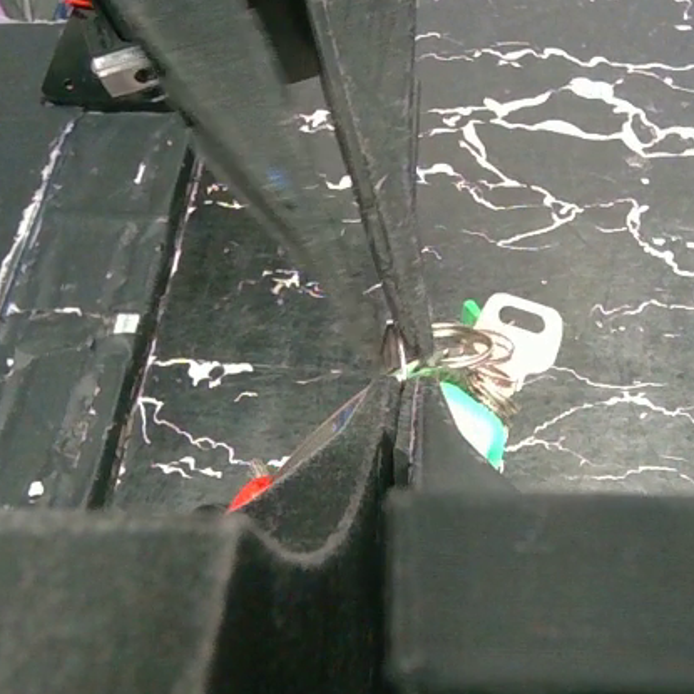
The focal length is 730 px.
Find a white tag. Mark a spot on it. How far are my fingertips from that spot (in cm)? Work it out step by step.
Where the fingertips would meet: pixel (402, 391), depth ~ 14.9 cm
White tag: pixel (535, 343), depth ~ 29.7 cm
Forward = object depth - fingertip depth = 29.7 - 14.9 = 14.8 cm
Right of the fingertips ~ 4.7 cm
Down from the fingertips ~ -0.2 cm
Total distance = sqrt(forward**2 + right**2 + down**2) = sqrt(14.8**2 + 4.7**2 + (-0.2)**2) = 15.5 cm
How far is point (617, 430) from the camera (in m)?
0.280
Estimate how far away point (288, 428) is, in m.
0.287
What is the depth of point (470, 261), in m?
0.315
